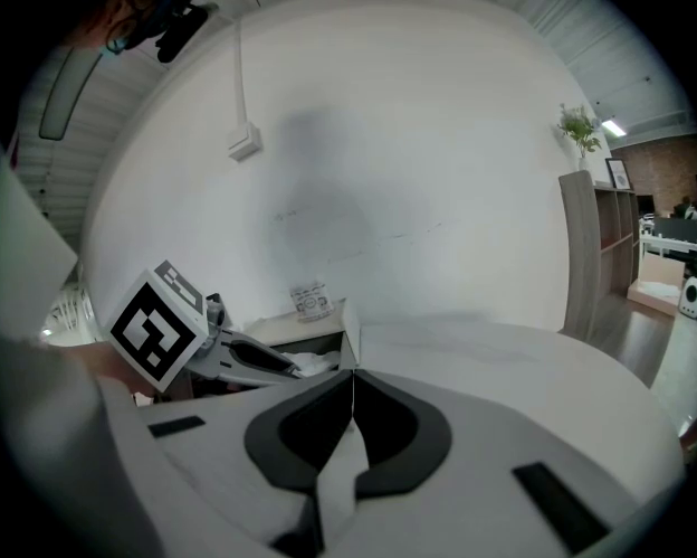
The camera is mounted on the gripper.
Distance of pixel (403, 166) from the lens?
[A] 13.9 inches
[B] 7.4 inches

A

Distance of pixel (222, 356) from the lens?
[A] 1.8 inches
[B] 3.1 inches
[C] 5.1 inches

C

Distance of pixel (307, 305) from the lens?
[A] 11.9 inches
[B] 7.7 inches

A

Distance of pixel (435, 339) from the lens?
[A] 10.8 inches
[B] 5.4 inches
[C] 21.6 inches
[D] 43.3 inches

A

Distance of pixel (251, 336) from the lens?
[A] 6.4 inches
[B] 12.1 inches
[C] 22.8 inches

B

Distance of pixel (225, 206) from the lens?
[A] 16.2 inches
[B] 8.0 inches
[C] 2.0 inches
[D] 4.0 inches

A

